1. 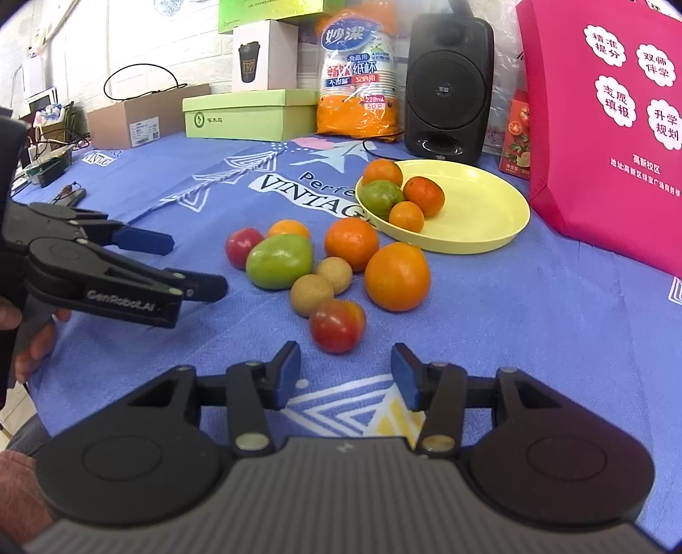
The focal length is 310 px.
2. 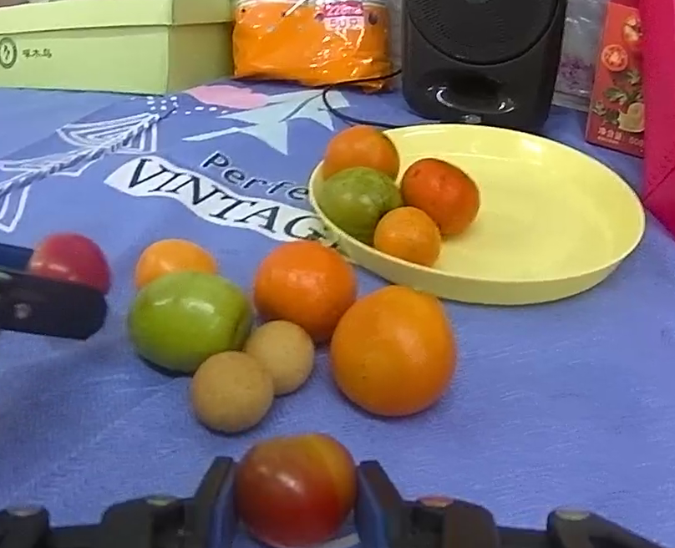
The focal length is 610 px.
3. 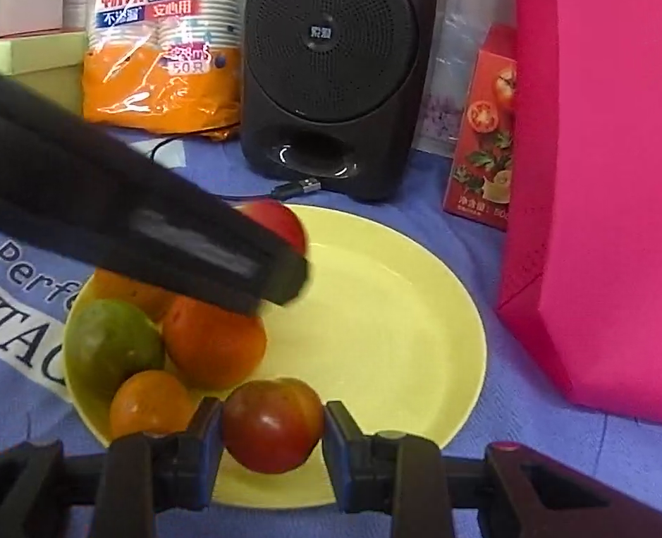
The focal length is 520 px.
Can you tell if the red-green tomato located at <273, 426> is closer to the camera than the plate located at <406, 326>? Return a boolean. true
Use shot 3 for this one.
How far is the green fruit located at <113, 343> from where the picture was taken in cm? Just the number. 18.5
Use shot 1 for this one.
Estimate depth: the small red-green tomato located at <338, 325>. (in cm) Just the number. 16.0
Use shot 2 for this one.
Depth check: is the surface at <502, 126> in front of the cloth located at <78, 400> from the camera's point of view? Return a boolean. false
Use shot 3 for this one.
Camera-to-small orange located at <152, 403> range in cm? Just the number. 16.8
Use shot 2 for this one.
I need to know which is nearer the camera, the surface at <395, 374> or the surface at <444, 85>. surface at <395, 374>
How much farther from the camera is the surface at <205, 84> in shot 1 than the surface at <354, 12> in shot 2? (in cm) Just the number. 15.6
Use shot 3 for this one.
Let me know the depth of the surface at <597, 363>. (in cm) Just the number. 20.2
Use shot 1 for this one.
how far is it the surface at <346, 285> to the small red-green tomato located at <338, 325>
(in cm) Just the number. 5.0
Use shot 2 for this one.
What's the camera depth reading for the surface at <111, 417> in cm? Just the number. 19.6
